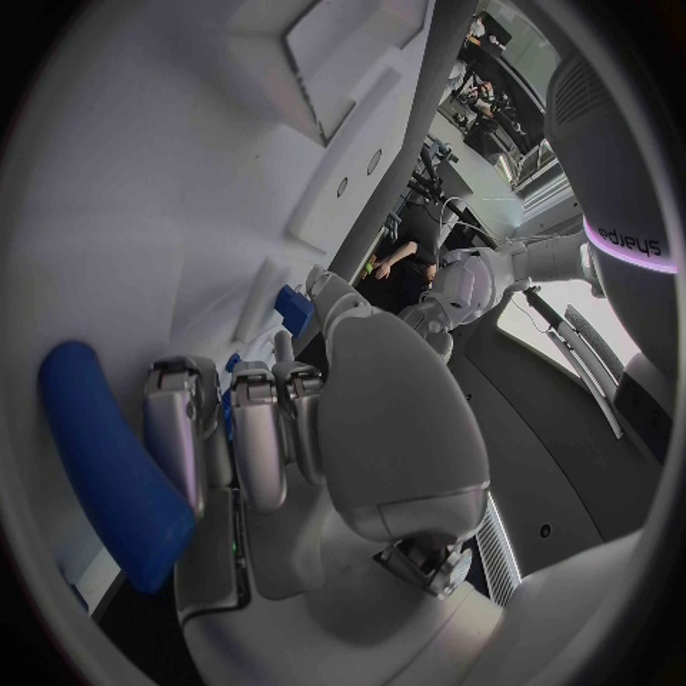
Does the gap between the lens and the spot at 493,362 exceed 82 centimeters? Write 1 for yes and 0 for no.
1

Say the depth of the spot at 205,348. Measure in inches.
3.4

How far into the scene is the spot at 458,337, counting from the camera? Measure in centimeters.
289.6

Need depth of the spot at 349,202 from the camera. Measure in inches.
5.8

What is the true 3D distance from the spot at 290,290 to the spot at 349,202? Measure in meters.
0.082

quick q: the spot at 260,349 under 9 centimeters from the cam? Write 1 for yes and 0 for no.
0

